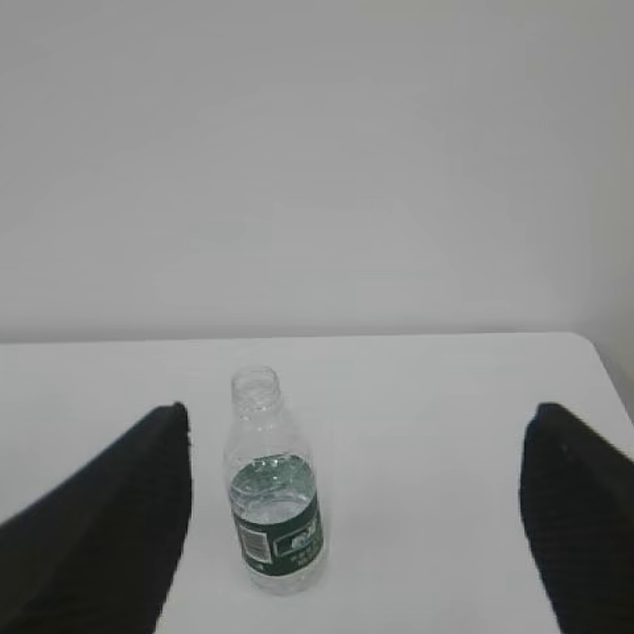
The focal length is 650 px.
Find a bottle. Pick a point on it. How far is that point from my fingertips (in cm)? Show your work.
Where the fingertips would meet: pixel (353, 428), depth ≈ 12.1 cm
Bottle: pixel (270, 478), depth ≈ 41.0 cm
Forward = object depth - fingertip depth = 41.0 - 12.1 = 28.9 cm
Right of the fingertips ≈ -5.5 cm
Down from the fingertips ≈ 9.2 cm
Straight-line distance = sqrt(forward^2 + right^2 + down^2) = sqrt(28.9^2 + (-5.5)^2 + 9.2^2) = 30.8 cm
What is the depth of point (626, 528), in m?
0.080
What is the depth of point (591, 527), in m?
0.091
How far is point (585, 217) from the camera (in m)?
0.644
